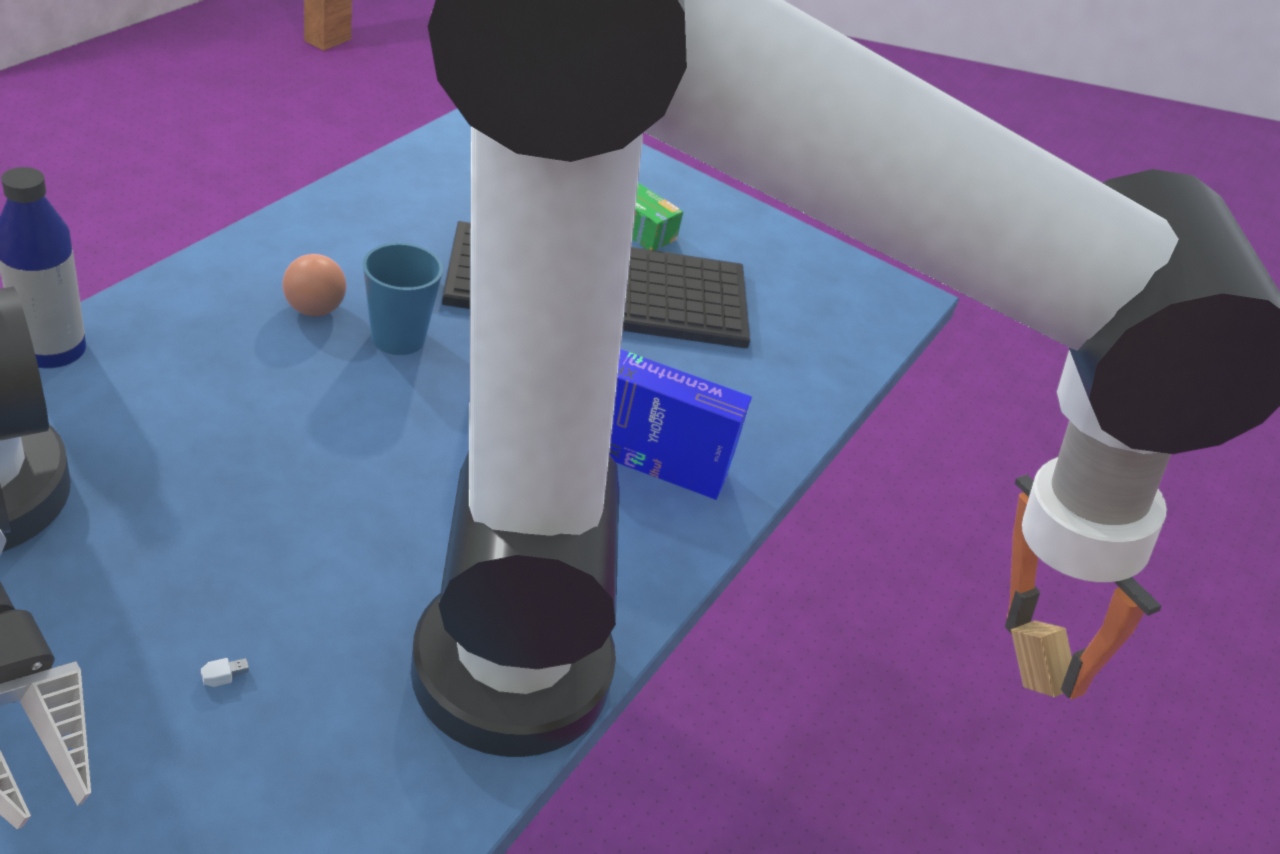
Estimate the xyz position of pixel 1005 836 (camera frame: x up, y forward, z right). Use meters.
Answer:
(-0.531, 1.655, 0.474)

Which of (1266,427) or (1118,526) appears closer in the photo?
(1118,526)

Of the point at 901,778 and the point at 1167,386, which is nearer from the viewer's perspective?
the point at 1167,386

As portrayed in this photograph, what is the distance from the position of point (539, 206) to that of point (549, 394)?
0.119 metres

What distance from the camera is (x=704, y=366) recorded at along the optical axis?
4.025 ft

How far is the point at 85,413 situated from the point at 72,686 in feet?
1.302

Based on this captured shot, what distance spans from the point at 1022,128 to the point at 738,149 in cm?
282.3

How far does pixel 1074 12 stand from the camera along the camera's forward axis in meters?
3.342

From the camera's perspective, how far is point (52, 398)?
3.427ft

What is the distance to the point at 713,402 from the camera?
3.427 ft

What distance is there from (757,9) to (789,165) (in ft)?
0.236

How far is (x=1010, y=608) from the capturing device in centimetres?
91.5

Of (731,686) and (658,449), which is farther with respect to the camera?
(731,686)

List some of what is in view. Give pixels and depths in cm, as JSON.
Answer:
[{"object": "block", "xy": [1042, 656], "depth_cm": 88.9}, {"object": "ball", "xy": [314, 285], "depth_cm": 114.0}]

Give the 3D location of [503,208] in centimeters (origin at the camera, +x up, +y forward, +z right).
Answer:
(10.6, 61.9, -6.6)

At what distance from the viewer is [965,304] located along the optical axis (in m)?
2.560

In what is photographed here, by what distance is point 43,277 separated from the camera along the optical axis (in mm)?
1010

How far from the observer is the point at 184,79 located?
266.5cm
